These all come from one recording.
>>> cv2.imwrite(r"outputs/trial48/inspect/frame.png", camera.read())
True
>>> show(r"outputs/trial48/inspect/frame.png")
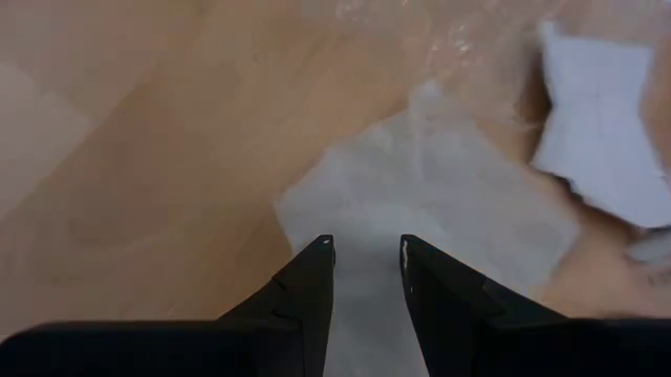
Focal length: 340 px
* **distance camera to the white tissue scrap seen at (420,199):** 12.1 centimeters
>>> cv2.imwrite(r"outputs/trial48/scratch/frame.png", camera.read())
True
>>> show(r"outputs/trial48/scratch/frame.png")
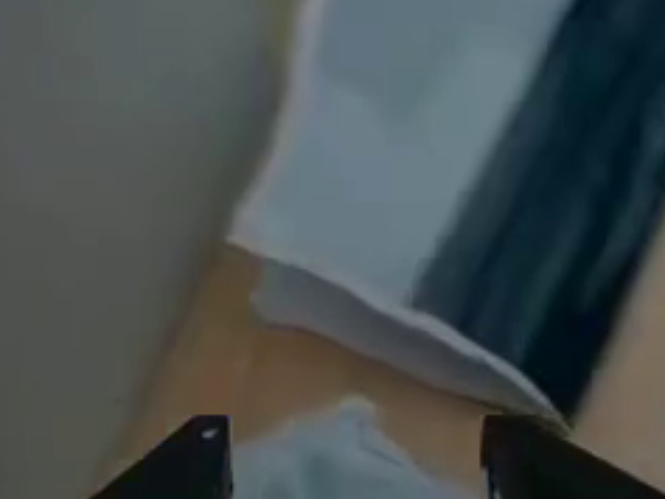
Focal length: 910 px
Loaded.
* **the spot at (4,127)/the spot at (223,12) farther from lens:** The spot at (223,12)
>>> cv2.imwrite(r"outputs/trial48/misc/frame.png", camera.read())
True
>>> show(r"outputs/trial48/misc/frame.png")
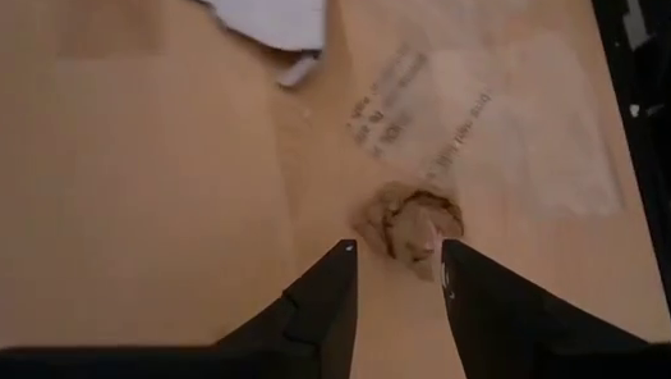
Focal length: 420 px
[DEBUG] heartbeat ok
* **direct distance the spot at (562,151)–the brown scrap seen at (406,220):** 10.7 centimeters
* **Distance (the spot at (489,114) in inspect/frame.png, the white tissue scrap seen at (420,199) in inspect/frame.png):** 5.1 centimeters
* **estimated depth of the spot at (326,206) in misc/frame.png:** 19.0 centimeters
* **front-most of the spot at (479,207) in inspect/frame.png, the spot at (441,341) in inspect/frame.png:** The spot at (441,341) in inspect/frame.png
